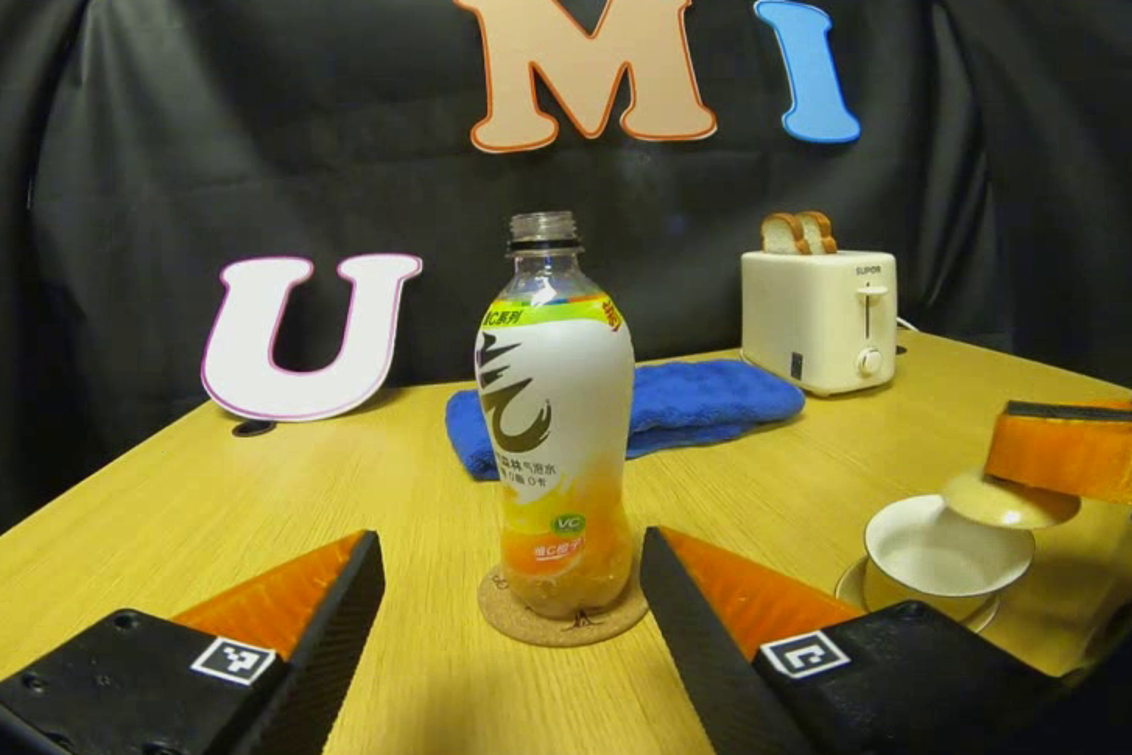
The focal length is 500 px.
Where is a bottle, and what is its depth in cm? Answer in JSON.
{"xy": [555, 351], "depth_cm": 15.7}
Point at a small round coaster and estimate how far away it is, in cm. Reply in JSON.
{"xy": [604, 623], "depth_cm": 18.2}
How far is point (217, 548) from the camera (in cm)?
25.0
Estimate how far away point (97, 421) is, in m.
0.593
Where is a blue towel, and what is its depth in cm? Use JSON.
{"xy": [707, 402], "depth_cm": 36.8}
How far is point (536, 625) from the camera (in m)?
0.187
